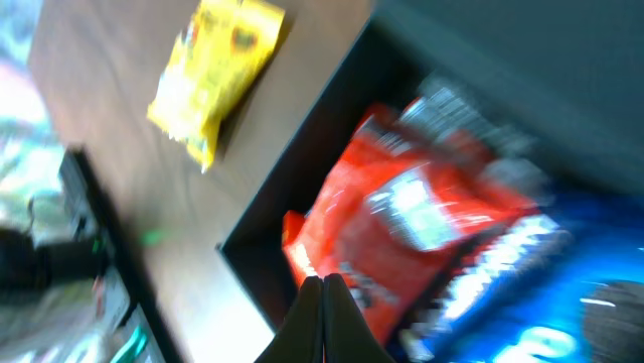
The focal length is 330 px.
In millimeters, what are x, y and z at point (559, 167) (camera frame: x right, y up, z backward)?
(124, 6, -166)

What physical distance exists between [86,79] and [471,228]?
609 millimetres

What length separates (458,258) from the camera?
18.4cm

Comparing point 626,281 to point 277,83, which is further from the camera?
point 277,83

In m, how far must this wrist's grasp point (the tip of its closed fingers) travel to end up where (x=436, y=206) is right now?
0.101

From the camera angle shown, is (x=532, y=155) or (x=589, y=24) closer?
(x=589, y=24)

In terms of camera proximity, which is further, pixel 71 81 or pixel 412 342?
pixel 71 81

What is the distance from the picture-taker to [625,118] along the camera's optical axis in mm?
116

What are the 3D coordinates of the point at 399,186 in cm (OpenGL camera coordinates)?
(4.4, -0.3, -17.8)

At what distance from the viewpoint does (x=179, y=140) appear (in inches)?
15.19

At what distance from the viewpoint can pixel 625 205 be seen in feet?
0.479

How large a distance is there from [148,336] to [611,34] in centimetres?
47.5

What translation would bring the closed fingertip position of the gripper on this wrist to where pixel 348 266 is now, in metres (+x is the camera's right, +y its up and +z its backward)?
(0.017, -0.013, -0.086)

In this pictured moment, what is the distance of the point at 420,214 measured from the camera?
0.578ft

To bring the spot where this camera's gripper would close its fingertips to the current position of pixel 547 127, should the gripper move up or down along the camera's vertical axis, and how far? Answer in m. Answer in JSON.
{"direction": "up", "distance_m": 0.056}

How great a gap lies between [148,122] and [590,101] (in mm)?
444

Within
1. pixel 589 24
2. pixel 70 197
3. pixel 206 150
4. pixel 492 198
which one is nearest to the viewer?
pixel 589 24

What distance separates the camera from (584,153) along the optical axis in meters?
0.131

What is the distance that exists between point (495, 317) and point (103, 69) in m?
0.582

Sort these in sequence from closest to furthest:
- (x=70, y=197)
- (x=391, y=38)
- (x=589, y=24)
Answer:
1. (x=589, y=24)
2. (x=391, y=38)
3. (x=70, y=197)

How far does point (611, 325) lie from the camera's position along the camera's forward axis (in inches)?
5.45

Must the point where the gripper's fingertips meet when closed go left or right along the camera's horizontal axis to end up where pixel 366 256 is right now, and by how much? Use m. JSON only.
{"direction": "right", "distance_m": 0.027}

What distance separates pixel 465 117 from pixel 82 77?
0.600 metres

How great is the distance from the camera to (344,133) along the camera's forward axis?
228 mm

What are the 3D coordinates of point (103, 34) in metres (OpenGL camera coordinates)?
(-0.329, 0.221, -0.493)

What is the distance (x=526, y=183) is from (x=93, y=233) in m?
0.507

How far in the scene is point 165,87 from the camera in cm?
32.6
